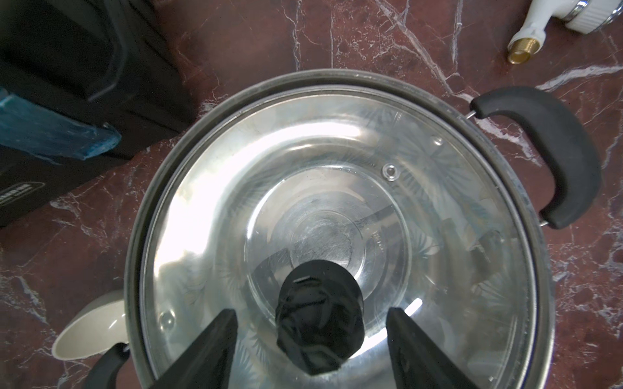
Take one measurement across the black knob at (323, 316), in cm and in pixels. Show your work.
True size ≈ 3.8 cm
Edge pixels: (275, 319), (363, 315)
Size in pixels = √((363 - 275)² + (319 - 315)²) = 88 px
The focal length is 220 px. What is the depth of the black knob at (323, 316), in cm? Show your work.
Distance from the camera = focal length × true size / size in pixels = 220 × 3.8 / 88 = 9.5 cm
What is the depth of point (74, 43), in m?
0.14
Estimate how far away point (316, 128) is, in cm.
16.5
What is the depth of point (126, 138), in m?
0.22
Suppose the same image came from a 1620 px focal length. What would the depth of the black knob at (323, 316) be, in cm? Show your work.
Distance from the camera = focal length × true size / size in pixels = 1620 × 3.8 / 88 = 70.0 cm
